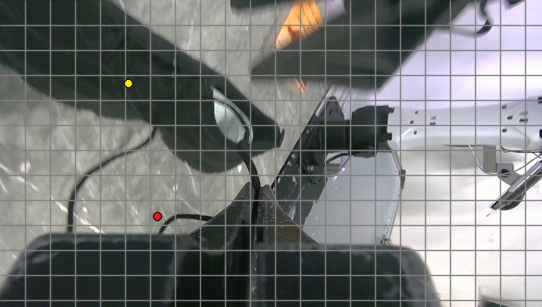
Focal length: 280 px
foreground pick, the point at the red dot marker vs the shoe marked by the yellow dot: the shoe marked by the yellow dot
